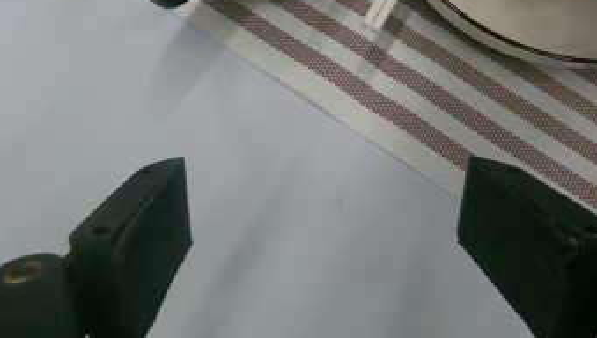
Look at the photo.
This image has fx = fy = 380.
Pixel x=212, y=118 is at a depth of 18 centimeters.
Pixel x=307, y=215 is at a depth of 18 centimeters.
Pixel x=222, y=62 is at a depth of 19 centimeters.
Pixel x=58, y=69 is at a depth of 18 centimeters.
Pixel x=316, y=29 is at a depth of 20 centimeters.
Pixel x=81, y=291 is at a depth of 7 centimeters.
